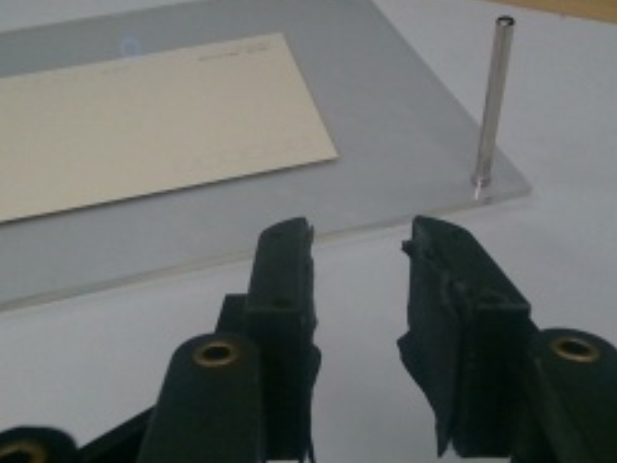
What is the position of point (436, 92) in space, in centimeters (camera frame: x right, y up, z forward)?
(6.6, 7.2, 28.3)

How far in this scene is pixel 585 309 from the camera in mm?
179

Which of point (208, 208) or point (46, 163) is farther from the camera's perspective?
point (46, 163)

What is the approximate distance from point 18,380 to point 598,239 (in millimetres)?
205

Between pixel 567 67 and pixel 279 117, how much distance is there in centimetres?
15.9

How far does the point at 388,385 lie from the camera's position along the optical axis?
16.4 cm

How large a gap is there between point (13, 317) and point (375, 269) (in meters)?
0.127

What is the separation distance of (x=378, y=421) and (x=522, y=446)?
88mm

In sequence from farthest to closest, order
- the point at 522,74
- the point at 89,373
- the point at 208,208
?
the point at 522,74 > the point at 208,208 > the point at 89,373

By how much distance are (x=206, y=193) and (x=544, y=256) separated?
0.446 ft

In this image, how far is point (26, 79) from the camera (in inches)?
12.34

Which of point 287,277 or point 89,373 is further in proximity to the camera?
point 89,373

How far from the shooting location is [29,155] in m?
0.259

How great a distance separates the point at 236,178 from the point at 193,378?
0.181 metres

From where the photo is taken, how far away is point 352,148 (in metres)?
0.252

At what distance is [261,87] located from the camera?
294 mm

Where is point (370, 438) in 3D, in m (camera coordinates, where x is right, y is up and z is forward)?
(0.017, -0.058, 0.153)

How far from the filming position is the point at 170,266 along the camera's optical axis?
0.204m

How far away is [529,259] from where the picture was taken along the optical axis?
0.197 metres

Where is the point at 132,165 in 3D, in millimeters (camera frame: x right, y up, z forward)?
(-79, 30, 248)

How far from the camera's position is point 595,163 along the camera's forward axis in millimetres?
234

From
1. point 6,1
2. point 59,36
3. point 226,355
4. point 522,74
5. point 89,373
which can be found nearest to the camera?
point 226,355

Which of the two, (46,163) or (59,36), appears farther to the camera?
(59,36)
